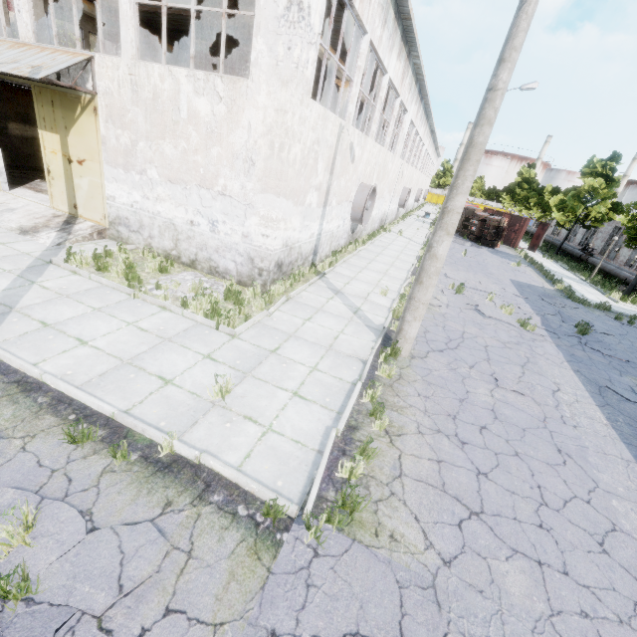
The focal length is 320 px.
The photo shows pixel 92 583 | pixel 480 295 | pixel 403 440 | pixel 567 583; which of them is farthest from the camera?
pixel 480 295

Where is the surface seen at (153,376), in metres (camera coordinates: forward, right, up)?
(5.69, -2.94, -1.04)

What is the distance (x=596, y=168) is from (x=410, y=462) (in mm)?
38631

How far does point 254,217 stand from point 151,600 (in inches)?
326

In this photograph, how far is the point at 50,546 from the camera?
126 inches

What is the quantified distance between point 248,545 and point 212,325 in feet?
16.1

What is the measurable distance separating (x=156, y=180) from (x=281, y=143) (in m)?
4.40

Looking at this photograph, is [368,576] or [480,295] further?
[480,295]

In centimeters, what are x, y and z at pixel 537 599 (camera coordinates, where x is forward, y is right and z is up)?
(371, 255, -327)

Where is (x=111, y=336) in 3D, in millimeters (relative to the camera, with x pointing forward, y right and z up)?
(6461, -4190, -374)

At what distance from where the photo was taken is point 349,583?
3.46 meters

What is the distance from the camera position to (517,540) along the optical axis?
4301 mm

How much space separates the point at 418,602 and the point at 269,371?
4.19 metres

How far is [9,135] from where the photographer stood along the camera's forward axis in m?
17.1

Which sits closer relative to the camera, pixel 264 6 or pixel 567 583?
pixel 567 583

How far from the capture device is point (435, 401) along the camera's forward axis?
6730 millimetres

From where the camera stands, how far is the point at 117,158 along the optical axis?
10078 mm

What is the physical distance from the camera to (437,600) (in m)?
3.49

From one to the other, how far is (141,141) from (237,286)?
519cm

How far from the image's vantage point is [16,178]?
14969 mm

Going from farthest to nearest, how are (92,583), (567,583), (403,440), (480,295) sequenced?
1. (480,295)
2. (403,440)
3. (567,583)
4. (92,583)

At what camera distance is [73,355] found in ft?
18.8
